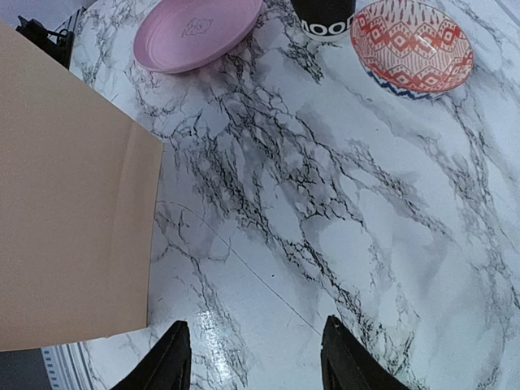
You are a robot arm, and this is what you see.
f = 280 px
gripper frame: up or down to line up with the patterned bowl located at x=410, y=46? up
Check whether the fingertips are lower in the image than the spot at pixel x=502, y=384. no
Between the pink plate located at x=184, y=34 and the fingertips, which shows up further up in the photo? the pink plate located at x=184, y=34
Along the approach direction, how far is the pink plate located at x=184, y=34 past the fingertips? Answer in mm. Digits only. 349
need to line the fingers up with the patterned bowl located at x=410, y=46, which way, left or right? right
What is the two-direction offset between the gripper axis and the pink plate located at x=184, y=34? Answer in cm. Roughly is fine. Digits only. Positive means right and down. -10, -14
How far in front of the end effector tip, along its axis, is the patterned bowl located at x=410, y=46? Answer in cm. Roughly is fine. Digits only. 22
